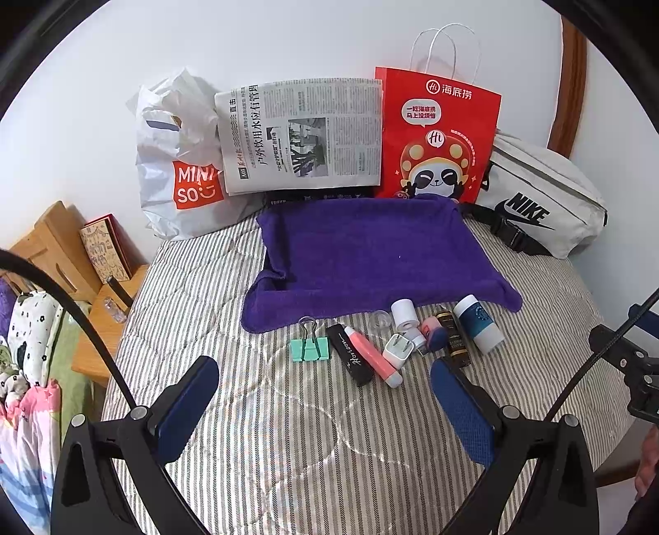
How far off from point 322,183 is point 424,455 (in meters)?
0.410

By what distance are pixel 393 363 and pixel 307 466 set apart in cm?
14.1

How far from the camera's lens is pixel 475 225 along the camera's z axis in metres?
0.444

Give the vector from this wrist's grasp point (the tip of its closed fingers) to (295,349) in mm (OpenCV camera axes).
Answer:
(-33, 39, 152)

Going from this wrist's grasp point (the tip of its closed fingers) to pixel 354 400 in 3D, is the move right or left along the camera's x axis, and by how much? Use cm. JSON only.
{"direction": "right", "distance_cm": 3.1}

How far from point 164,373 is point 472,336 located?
15.49 inches

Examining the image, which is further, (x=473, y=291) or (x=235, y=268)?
(x=235, y=268)

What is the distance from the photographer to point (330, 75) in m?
0.354

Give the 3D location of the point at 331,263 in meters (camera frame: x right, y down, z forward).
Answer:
(0.010, -0.032, 0.372)

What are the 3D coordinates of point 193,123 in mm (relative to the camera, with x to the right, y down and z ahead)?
(-178, -221, 258)

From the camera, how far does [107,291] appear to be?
0.537 metres

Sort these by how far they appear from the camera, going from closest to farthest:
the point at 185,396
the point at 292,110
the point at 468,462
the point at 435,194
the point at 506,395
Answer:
1. the point at 185,396
2. the point at 468,462
3. the point at 506,395
4. the point at 292,110
5. the point at 435,194

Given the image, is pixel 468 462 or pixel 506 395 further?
pixel 506 395

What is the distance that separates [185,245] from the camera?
1.396ft

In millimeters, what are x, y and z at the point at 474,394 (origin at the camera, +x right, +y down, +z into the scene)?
(54, 40, 74)

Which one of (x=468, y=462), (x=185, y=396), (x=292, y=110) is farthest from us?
(x=292, y=110)

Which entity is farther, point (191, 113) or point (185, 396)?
point (191, 113)

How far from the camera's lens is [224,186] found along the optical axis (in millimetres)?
358

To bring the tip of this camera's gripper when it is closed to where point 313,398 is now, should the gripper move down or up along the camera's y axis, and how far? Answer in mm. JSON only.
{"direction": "down", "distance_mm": 85}

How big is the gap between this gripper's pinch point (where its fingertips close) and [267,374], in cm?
16.7

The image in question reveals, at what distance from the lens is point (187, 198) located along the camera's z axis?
0.351 m

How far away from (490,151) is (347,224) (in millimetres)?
337

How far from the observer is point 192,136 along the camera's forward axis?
0.263 meters

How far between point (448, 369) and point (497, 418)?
0.113 feet

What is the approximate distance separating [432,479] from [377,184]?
446 millimetres

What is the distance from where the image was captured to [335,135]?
1.190 ft

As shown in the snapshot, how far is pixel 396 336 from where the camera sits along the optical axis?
0.872 ft
